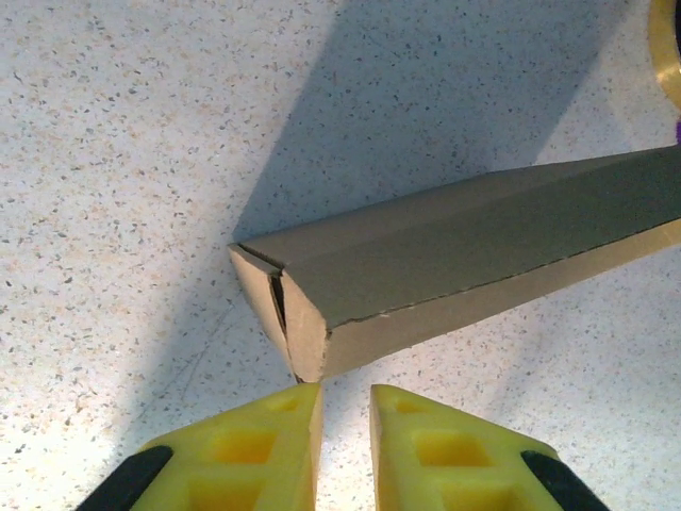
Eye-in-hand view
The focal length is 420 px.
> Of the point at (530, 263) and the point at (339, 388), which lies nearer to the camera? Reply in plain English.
Checking the point at (530, 263) against the point at (339, 388), the one with less depth is the point at (530, 263).
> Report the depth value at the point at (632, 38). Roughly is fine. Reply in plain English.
The depth of the point at (632, 38) is 0.36 metres.
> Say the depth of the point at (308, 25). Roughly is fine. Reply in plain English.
The range from the camera to the point at (308, 25) is 0.27 metres.
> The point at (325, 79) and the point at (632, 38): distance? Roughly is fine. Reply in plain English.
Between the point at (325, 79) and the point at (632, 38), the distance is 0.29 metres.
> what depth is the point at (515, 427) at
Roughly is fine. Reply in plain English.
The point at (515, 427) sits 0.34 metres from the camera.
